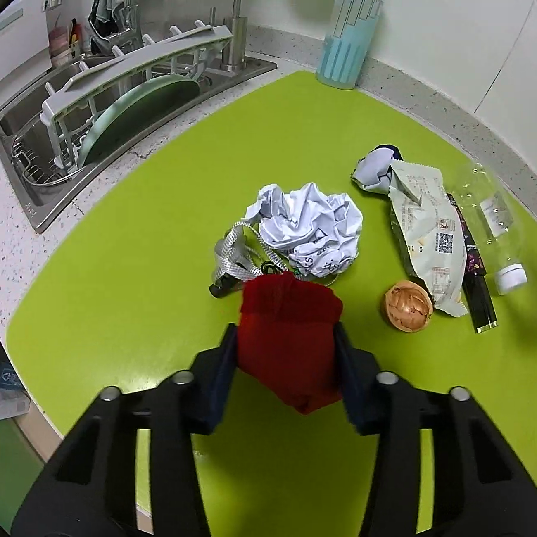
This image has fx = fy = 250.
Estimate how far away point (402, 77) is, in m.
0.271
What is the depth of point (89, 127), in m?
0.159
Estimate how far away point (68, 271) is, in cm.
13.3
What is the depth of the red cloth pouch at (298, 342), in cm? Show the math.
Real size ≈ 4.0 cm
Endpoints: (237, 342), (334, 343)
Size in the image = √((334 − 237)² + (343 − 342)²) = 97 px
Distance = focal length × real size / size in the image = 250 × 4.0 / 97 = 10.3 cm
